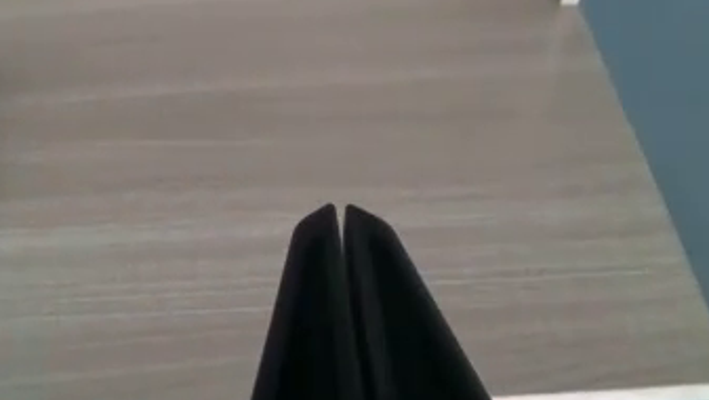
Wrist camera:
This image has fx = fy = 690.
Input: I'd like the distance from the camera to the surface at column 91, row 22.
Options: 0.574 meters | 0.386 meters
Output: 0.574 meters
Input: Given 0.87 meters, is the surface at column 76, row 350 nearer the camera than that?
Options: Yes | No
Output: Yes
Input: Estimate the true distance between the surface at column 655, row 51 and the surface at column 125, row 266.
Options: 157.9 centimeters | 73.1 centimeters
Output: 157.9 centimeters
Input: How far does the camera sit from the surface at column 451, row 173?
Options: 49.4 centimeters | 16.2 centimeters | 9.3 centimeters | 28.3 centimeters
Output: 49.4 centimeters
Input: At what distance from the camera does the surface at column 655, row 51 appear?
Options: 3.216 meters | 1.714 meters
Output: 1.714 meters
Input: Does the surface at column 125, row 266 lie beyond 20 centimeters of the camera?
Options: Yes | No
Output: Yes
